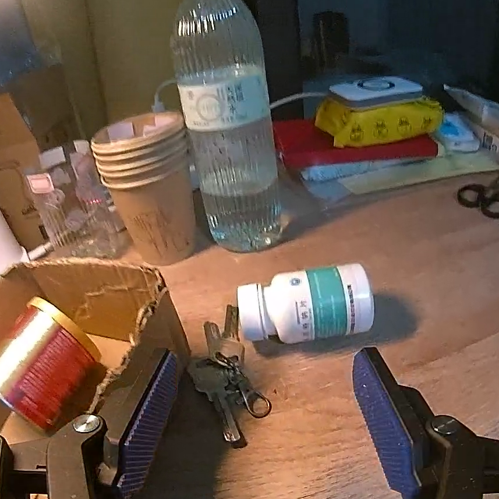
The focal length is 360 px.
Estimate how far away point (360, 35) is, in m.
0.47
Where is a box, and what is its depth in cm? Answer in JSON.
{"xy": [123, 305], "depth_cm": 20.3}
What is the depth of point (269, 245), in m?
0.30
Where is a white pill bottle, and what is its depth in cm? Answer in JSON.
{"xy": [323, 302], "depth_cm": 19.4}
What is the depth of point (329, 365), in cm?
20.4
